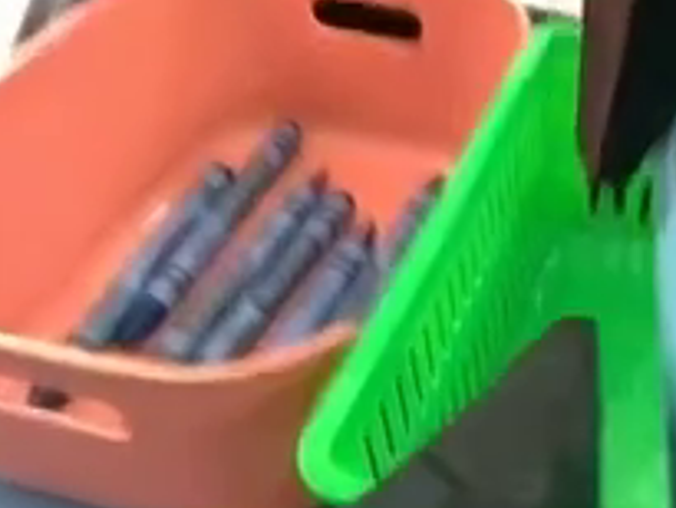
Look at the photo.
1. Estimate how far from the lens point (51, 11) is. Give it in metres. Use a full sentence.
Point (51, 11) lies at roughly 0.295 metres from the camera.
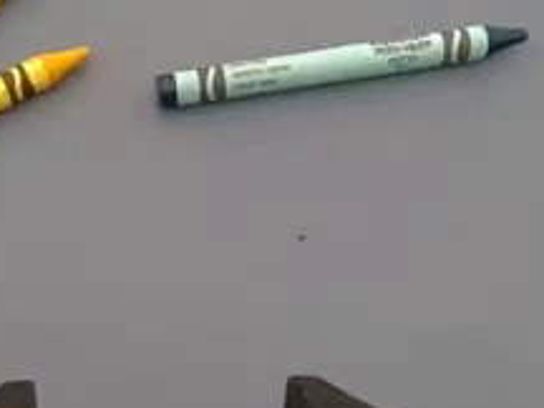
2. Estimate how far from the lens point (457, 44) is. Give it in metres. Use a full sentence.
Point (457, 44) lies at roughly 0.220 metres from the camera.
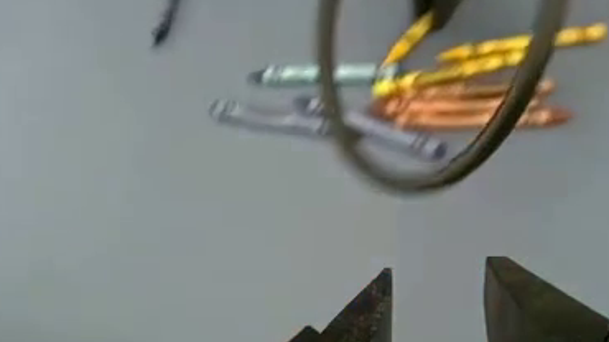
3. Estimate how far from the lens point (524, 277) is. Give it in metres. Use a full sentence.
Point (524, 277) lies at roughly 0.089 metres from the camera.
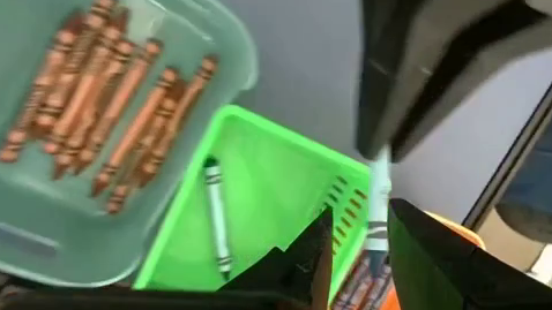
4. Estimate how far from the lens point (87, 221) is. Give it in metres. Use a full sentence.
Point (87, 221) lies at roughly 0.231 metres from the camera.
